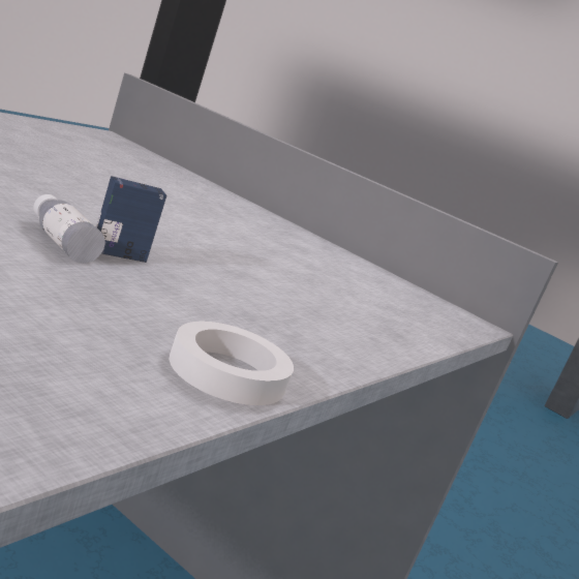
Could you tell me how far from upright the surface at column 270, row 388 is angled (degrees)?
0 deg
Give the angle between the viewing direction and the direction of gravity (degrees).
74 deg
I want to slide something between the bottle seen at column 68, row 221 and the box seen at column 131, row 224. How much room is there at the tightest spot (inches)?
0.5 in
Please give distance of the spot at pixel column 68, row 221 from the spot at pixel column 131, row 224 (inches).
3.1 in
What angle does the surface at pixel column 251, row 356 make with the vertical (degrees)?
0 deg
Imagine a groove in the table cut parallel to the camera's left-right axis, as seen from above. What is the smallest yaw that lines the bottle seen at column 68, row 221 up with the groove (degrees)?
51 deg
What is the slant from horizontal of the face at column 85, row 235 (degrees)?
90 deg
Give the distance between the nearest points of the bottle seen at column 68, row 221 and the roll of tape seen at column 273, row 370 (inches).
7.1 in
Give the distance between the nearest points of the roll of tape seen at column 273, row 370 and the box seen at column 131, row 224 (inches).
8.1 in
